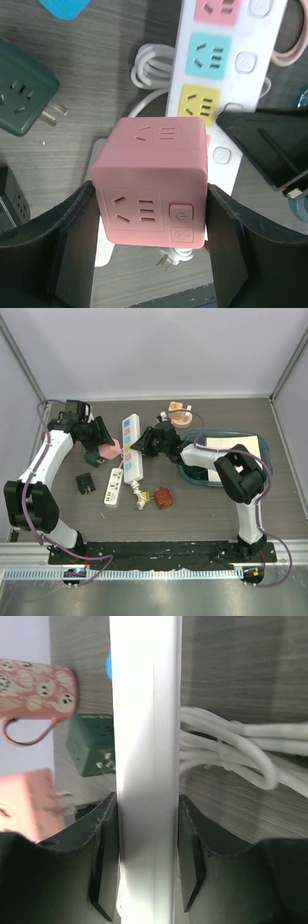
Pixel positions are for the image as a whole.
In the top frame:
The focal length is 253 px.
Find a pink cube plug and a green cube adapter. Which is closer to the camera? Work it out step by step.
Pink cube plug: pixel (149, 173), depth ≈ 12.0 cm
Green cube adapter: pixel (4, 83), depth ≈ 18.0 cm
Depths: 12.0 < 18.0
Closer: pink cube plug
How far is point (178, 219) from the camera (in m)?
0.132
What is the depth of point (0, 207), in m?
0.211
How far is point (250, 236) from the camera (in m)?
0.071
